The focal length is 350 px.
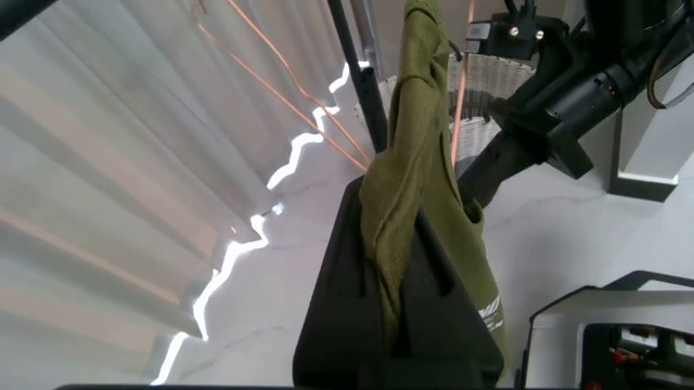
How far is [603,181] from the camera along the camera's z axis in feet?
3.78

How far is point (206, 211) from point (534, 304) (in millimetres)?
1116

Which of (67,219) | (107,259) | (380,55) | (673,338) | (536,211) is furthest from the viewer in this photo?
(380,55)

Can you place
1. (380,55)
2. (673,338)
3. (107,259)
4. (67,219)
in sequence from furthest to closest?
1. (380,55)
2. (107,259)
3. (67,219)
4. (673,338)

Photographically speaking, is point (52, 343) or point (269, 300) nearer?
point (52, 343)

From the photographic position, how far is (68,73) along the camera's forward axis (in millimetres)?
827

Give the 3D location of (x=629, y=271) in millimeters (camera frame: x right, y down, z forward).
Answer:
(812, 210, 992)

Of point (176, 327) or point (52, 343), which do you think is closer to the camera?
point (52, 343)

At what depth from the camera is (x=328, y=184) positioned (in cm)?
152.2

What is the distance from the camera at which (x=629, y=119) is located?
1081 mm

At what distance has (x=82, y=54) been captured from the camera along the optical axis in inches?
32.91

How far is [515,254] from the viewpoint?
1121 millimetres

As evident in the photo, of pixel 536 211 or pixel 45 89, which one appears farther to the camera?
pixel 536 211

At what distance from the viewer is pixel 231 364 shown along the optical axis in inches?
47.21

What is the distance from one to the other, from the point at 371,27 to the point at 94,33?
3.426 feet

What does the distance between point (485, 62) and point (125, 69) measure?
3.295ft

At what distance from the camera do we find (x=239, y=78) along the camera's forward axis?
1.26 m

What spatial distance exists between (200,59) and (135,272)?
709mm

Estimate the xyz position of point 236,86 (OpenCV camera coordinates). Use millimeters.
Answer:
(-386, -400, 1253)

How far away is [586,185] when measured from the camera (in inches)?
45.72

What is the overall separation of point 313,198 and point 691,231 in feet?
4.07

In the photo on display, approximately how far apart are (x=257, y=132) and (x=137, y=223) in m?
0.55

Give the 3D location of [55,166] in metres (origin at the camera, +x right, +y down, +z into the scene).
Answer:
(-0.707, -0.078, 0.848)
